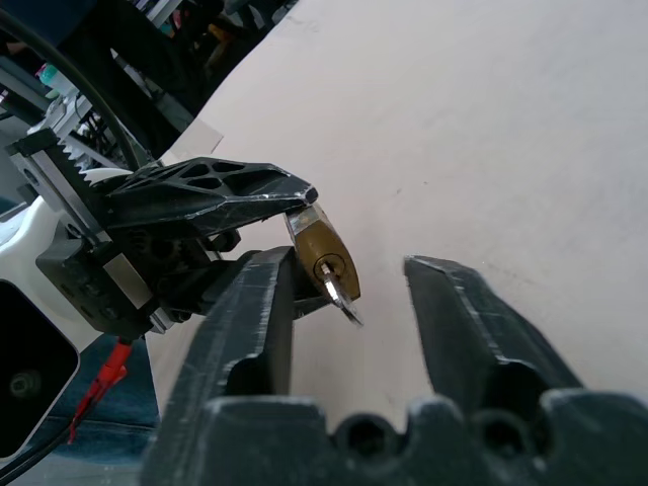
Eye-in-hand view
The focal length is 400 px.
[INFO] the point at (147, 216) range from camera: 12.1 centimetres.
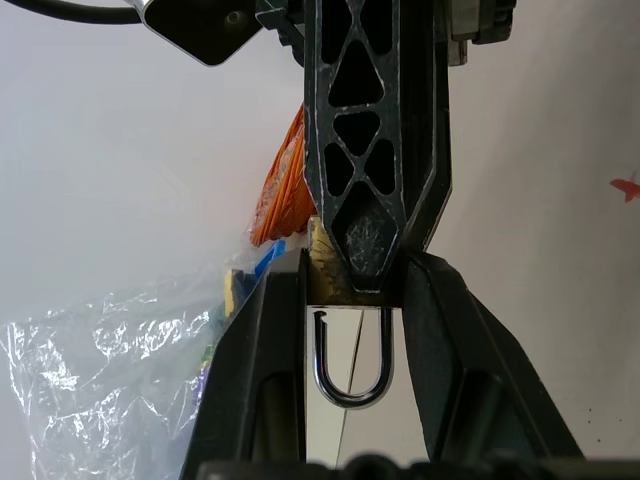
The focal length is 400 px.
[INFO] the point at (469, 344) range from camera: 6.3 centimetres.
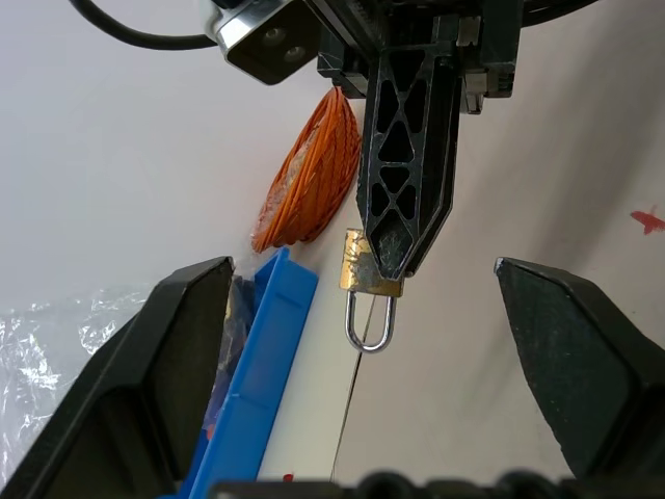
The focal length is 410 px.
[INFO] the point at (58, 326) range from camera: 51.5 centimetres.
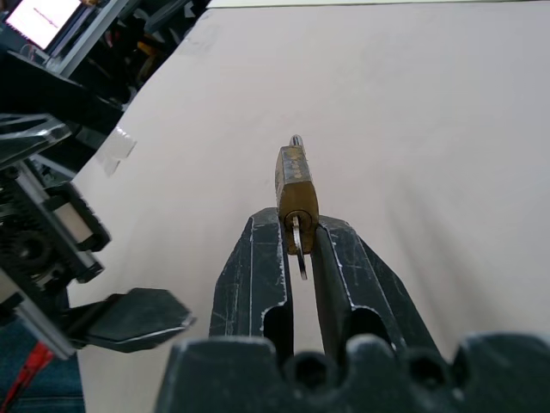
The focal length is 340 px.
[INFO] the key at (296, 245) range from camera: 8.8 centimetres.
